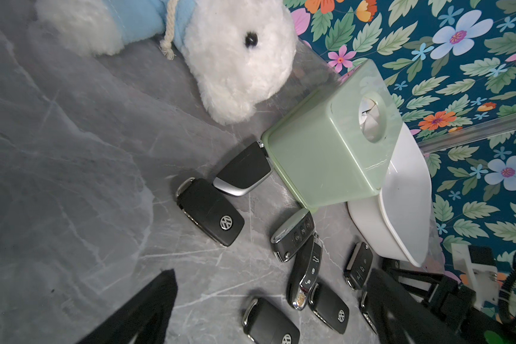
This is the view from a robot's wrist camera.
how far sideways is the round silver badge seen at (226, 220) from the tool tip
Something like 0.046 m left.

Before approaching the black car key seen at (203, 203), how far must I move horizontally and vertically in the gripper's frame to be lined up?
Shift 0.065 m left and 0.020 m down.

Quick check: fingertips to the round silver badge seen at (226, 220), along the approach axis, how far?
0.083 m forward.

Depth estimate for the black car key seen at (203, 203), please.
I'd estimate 0.179 m.

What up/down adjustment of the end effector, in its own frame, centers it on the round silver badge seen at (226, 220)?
You'd move 0.038 m down.

